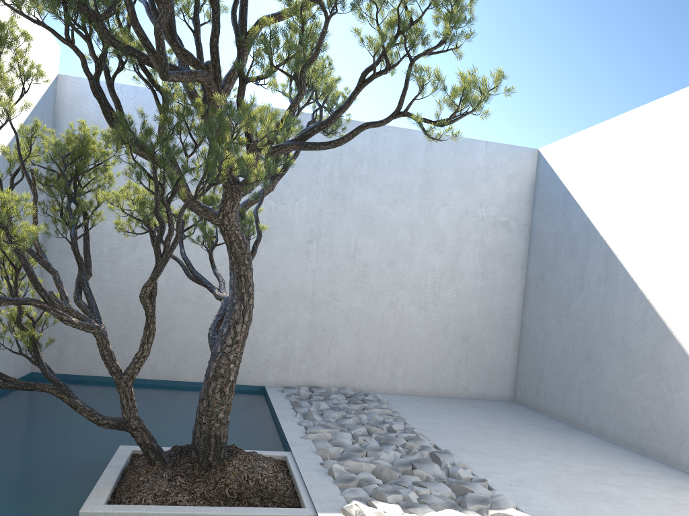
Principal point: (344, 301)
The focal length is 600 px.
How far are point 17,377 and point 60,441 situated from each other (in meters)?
1.88

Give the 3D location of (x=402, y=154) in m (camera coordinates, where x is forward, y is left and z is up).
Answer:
(6.14, -0.59, 1.51)

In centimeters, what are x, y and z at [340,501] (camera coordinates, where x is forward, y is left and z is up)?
(286, 2, -96)

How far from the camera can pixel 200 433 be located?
2883 mm

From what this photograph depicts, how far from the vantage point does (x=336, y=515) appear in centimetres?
267

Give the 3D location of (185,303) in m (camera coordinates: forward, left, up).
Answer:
(5.75, 1.54, -0.02)

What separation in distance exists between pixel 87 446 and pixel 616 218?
174 inches

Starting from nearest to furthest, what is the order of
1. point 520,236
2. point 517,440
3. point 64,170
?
point 64,170 → point 517,440 → point 520,236

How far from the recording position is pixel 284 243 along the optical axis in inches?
233

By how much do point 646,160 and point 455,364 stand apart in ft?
8.82

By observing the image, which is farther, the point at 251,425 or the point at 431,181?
the point at 431,181

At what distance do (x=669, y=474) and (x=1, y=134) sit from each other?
5199mm

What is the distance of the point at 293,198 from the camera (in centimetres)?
592

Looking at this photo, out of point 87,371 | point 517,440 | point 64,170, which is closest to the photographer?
point 64,170

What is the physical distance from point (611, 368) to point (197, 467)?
3597mm

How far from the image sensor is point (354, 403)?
5.26m

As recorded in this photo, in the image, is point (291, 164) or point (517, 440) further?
point (517, 440)

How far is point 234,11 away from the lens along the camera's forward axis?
242 cm

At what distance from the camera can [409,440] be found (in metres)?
4.10

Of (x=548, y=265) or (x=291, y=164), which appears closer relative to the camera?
(x=291, y=164)

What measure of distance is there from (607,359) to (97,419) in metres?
4.00

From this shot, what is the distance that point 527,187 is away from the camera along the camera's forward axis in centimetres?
643

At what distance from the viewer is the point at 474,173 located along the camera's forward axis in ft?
20.7
